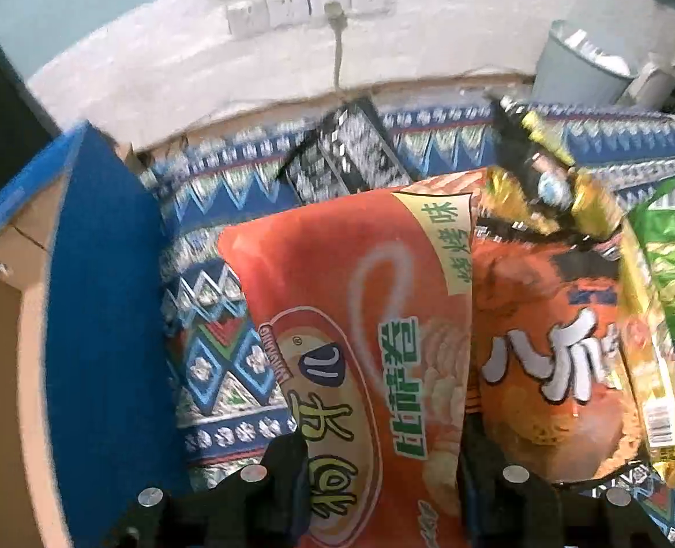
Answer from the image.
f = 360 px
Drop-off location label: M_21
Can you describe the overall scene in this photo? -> A black gripper is at the bottom of the view, with a large snack bag in front of it. More colourful snack packets lie on a patterned cloth, with an open cardboard box on the left. Behind them are a pale wall with a plug and cable, and a bin in the corner.
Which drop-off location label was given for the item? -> M_21
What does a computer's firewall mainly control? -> Network traffic in and out
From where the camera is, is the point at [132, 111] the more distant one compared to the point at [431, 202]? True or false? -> True.
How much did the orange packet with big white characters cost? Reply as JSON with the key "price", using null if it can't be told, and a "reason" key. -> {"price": null, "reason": "The photo doesn't show what was paid for the packet."}
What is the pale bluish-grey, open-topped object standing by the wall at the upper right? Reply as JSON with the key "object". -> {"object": "bin or bucket"}
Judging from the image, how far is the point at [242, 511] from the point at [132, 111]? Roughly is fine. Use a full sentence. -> The distance separating the point at [242, 511] and the point at [132, 111] is roughly 951 millimetres.
